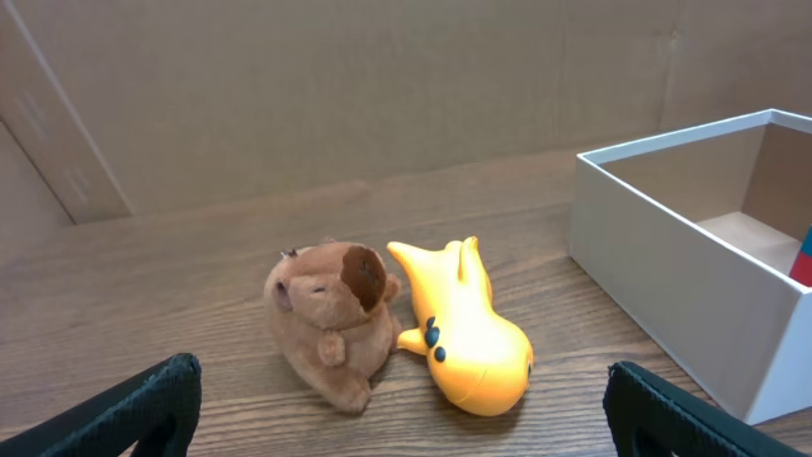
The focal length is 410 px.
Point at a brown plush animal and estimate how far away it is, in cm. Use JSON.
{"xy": [331, 290], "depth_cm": 24.5}
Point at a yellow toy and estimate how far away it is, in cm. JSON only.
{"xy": [475, 347], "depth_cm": 23.6}
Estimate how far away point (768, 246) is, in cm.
35.3
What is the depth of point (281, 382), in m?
0.309
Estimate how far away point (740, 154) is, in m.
0.366
